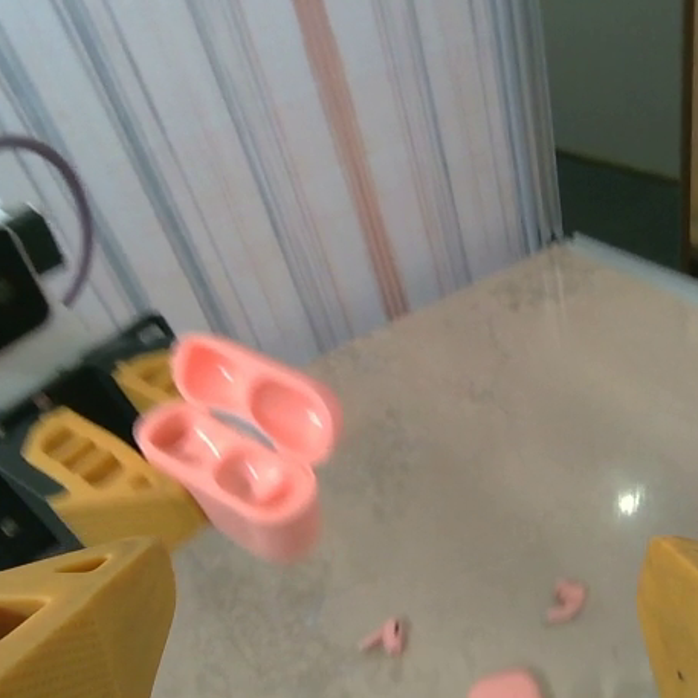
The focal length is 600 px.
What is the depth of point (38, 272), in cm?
20.5
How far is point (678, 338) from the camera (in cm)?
60.5
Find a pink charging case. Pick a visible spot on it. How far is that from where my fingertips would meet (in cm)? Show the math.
Where the fingertips would meet: at (413, 576), depth ≈ 9.4 cm
Pink charging case: at (254, 489), depth ≈ 15.8 cm
Forward = object depth - fingertip depth = 15.8 - 9.4 = 6.4 cm
Right of the fingertips ≈ -4.1 cm
Down from the fingertips ≈ 0.1 cm
Distance = √(forward² + right² + down²) = √(6.4² + (-4.1)² + 0.1²) = 7.6 cm
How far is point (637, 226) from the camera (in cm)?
247.2
